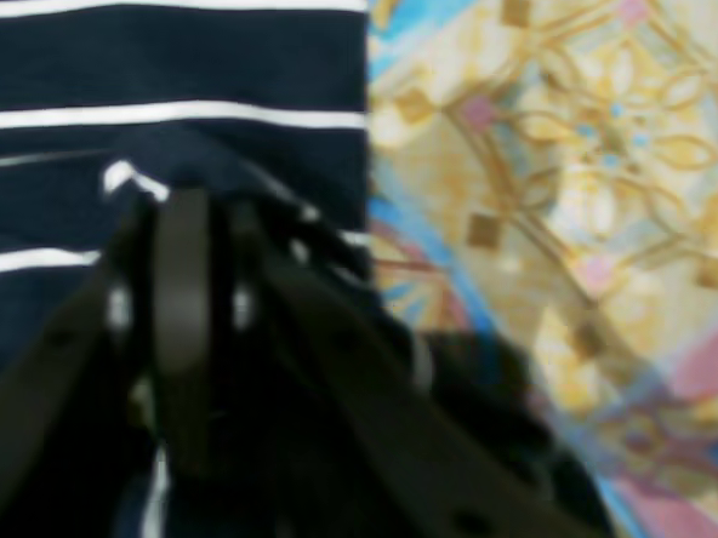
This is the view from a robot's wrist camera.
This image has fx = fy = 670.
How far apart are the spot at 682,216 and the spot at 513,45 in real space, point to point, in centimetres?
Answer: roughly 5.5cm
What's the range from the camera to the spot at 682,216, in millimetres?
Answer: roughly 173mm
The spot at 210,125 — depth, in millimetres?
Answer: roughly 146mm
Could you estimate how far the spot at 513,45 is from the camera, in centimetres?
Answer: roughly 16.7cm
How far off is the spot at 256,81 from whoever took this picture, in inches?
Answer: roughly 5.9in
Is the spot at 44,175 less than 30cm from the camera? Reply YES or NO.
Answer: YES
